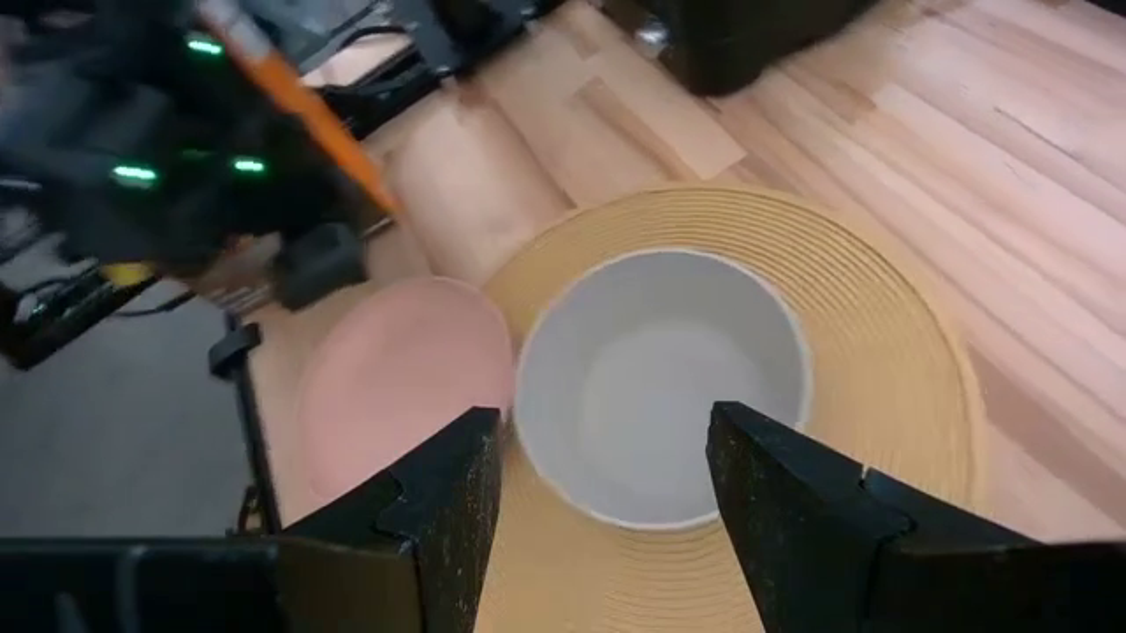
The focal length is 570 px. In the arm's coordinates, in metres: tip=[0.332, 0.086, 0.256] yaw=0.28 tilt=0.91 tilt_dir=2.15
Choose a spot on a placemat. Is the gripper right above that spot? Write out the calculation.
Placemat: at (880, 354)
Going straight down, the gripper lands at: (740, 559)
Gap right in the image ≈ 0.101 m
Gap up in the image ≈ 0.116 m
Image right, in the arm's axes = (cos(yaw), sin(yaw)) = (cos(0.28), sin(0.28)) = (0.961, 0.276)
Image up, in the arm's axes = (-sin(yaw), cos(yaw)) = (-0.276, 0.961)
Move = gap right · image right + gap up · image up = 0.101 · (0.961, 0.276) + 0.116 · (-0.276, 0.961) = (0.065, 0.139) m
New position = tip + move = (0.332, 0.086) + (0.065, 0.139) = (0.397, 0.225) m
Length of the move = √(0.065² + 0.139²) = 0.153 m
Lined up (within 0.02 m)? 0.153 ≥ 0.02, so no
